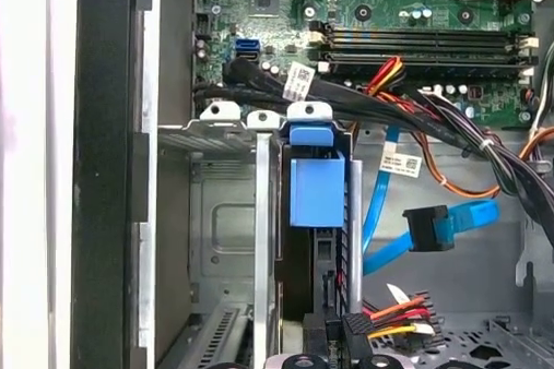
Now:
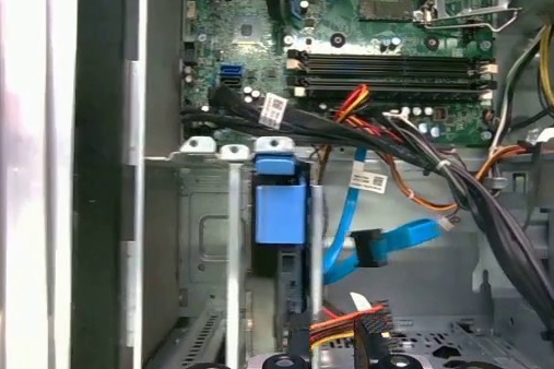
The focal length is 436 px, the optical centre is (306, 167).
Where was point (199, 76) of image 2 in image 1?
[212, 52]
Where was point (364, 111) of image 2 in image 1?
[394, 88]
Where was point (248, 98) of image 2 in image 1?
[267, 74]
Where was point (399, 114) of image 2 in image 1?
[432, 91]
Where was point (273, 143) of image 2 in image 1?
[308, 109]
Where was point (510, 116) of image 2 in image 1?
[551, 95]
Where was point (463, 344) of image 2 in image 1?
[503, 343]
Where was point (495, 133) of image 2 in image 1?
[535, 114]
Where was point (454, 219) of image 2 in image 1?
hidden
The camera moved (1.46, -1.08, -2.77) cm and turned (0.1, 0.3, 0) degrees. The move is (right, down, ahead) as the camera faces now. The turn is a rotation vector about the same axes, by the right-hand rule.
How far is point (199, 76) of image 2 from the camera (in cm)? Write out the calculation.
Same point in image 1: (212, 52)
Lens distortion: small
Without the rotation = (212, 52) rotated by (-0.1, -0.3, 0) degrees = (210, 53)
Disparity in y = 53 − 76 = -23 px
Pixels from centre = 53 − 167 = -114 px
Depth = (focal length × move down − pixels from centre × move ahead) / disparity = (436 × (-1.08) − (-114) × (-2.77)) / (-23) = (-470.88 − 315.78) / (-23) = -786.66 / (-23) = 34.2 cm
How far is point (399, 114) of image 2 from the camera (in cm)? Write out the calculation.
Same point in image 1: (432, 91)
Lens distortion: small
Without the rotation = (432, 91) rotated by (-0.1, -0.3, 0) degrees = (429, 92)
Disparity in x = 429 − 399 = 30 px
Pixels from centre = 429 − 306 = 123 px
Depth = (focal length × move right − pixels from centre × move ahead) / disparity = (436 × 1.46 − 123 × (-2.77)) / 30 = (636.56 − (-340.71)) / 30 = 977.27 / 30 = 32.6 cm
